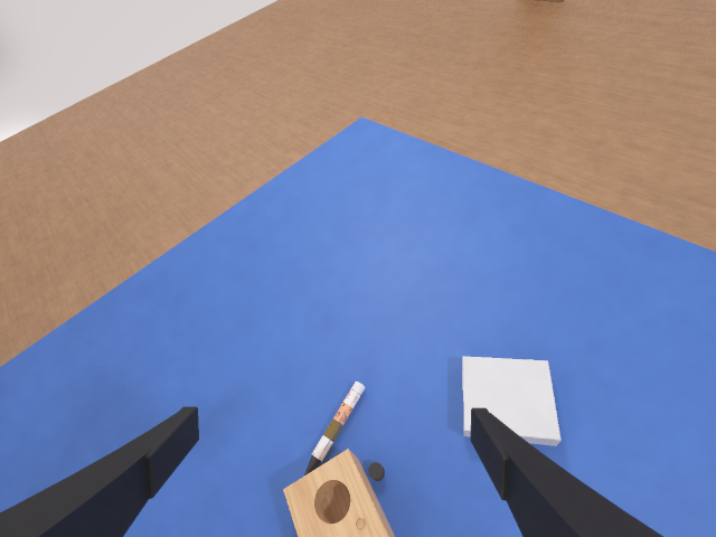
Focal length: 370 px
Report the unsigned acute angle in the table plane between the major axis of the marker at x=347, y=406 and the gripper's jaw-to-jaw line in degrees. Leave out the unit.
58
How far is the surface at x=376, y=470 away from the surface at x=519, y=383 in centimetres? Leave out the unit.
19.6
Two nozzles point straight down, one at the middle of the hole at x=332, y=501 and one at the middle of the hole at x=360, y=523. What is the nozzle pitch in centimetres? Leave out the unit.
3.6
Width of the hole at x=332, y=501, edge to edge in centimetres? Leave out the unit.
3.8
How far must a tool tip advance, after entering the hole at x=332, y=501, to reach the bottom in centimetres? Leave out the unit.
3.6
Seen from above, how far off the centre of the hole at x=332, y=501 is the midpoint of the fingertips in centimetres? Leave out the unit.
8.0
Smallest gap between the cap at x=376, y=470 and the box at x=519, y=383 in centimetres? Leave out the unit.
10.2
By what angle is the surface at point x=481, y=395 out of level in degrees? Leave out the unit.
0
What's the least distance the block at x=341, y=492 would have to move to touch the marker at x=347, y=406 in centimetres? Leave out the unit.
0.9
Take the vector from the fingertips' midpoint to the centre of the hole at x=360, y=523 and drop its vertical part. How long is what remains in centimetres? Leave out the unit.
5.1
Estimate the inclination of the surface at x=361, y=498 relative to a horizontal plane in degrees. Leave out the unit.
1
